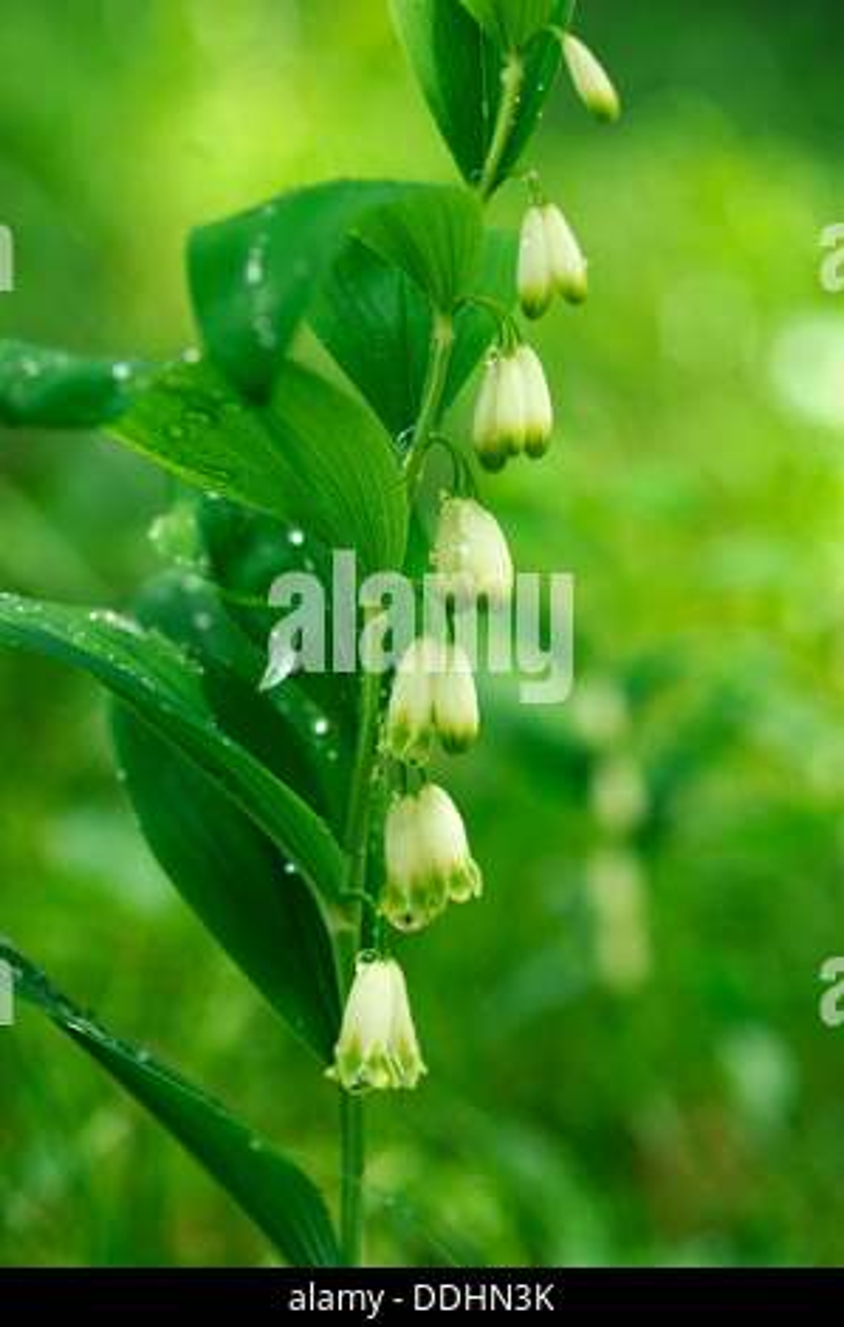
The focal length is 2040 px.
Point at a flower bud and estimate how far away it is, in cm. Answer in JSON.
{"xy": [407, 871], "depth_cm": 27.6}
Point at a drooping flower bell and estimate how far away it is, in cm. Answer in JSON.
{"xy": [424, 859], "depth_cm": 27.6}
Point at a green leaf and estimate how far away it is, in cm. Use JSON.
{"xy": [232, 882], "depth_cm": 31.3}
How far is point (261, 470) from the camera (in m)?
0.269
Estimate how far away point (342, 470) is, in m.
0.264
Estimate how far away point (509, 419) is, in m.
0.263
